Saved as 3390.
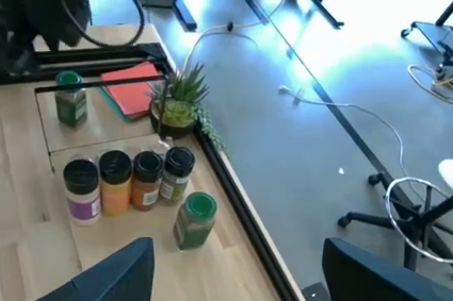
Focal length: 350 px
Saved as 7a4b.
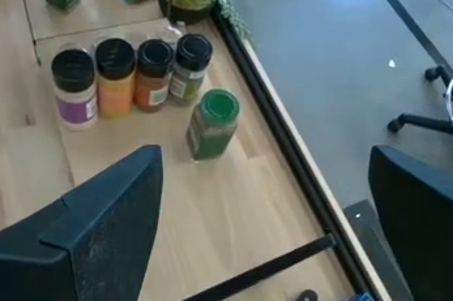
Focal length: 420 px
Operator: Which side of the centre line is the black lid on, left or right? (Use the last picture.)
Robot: left
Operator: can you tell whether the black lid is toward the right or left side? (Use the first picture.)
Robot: left
